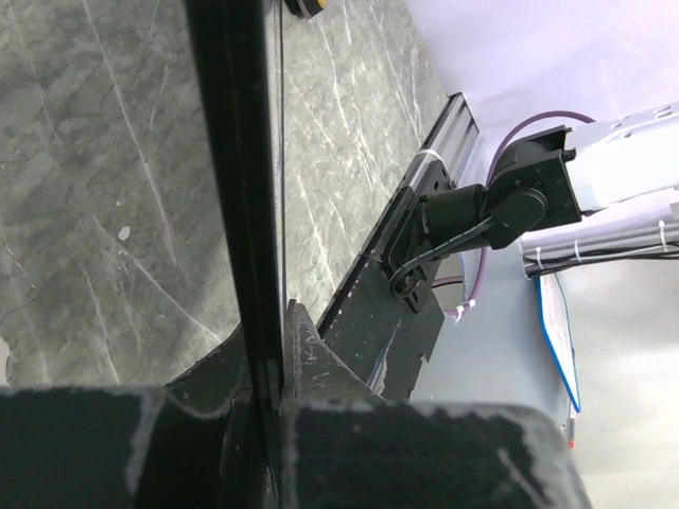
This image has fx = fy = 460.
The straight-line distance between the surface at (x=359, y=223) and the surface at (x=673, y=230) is 20.0 in.
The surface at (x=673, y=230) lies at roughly 25.9 in from the camera.
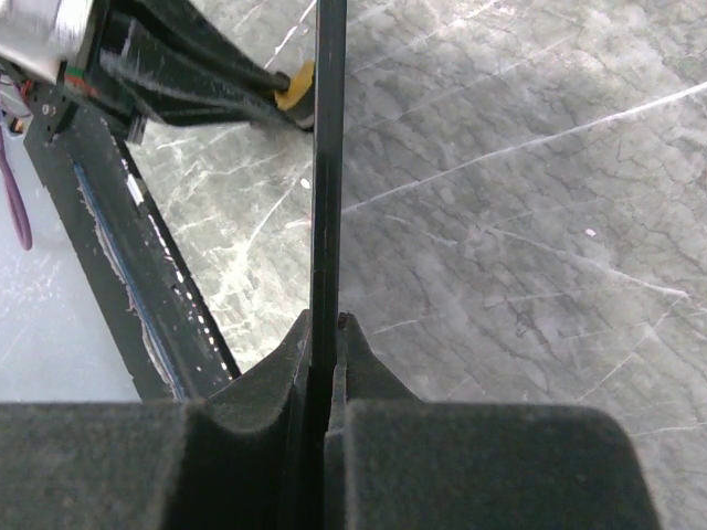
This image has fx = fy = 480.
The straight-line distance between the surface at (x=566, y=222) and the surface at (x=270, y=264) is 7.6 in.
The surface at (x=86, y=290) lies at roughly 18.3 in from the camera.
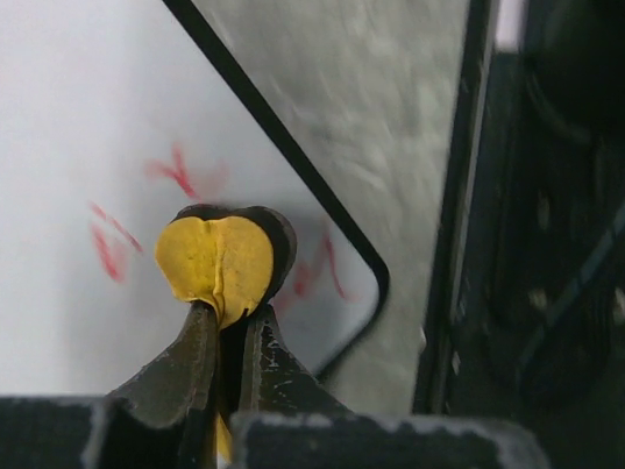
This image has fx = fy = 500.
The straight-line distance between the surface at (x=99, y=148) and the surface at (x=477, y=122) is 6.2 in.
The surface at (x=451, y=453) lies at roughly 1.3 in from the camera.
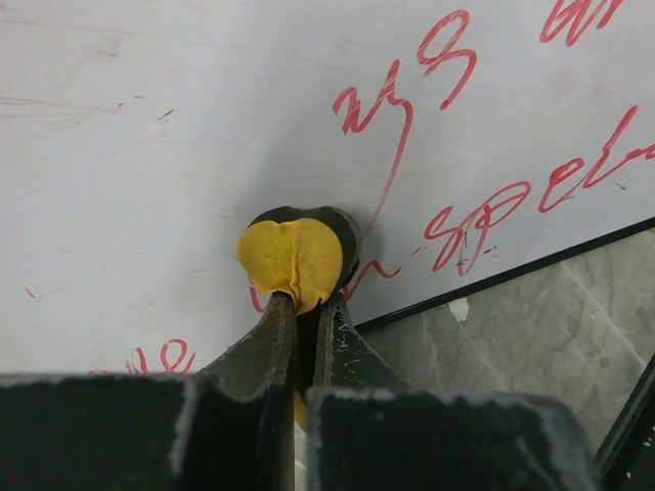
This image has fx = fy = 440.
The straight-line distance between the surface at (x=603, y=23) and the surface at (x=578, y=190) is 2.4 in.
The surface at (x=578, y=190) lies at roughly 6.5 in from the camera.
